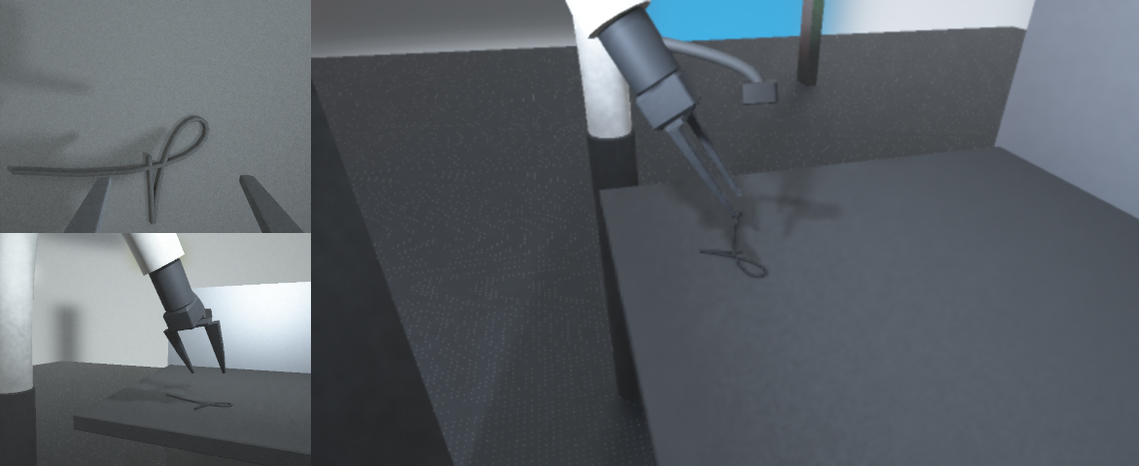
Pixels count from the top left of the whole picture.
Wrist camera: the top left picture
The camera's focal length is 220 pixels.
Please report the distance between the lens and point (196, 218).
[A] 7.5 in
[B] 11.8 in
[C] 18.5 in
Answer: [A] 7.5 in
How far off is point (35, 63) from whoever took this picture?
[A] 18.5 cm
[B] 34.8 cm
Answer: [A] 18.5 cm
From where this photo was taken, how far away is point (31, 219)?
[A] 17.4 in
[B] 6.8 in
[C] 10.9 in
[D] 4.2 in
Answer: [B] 6.8 in
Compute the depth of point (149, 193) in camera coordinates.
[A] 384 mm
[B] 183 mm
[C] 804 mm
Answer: [B] 183 mm
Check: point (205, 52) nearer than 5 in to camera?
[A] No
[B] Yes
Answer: [A] No
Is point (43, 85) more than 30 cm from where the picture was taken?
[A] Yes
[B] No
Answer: [B] No
